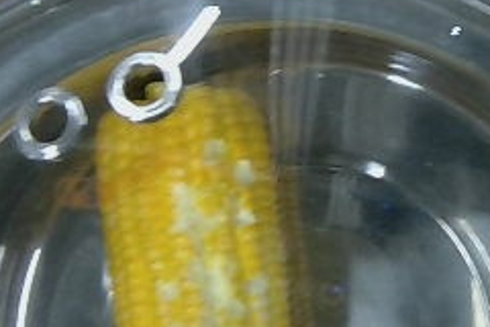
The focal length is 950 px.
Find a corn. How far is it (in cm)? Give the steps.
Position in the image: (186, 180)
Endpoints: (105, 237), (277, 215)
Size in the image = sqrt((277 - 105)**2 + (237 - 215)**2) = 173 px
Physical size ~ 4.9 cm
Distance from the camera = focal length * physical size / size in the image = 950 * 4.9 / 173 = 26.9 cm
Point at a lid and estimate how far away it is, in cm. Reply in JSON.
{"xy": [323, 150], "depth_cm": 31.1}
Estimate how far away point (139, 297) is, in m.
0.266
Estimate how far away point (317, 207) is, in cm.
32.0
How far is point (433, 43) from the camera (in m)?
0.236
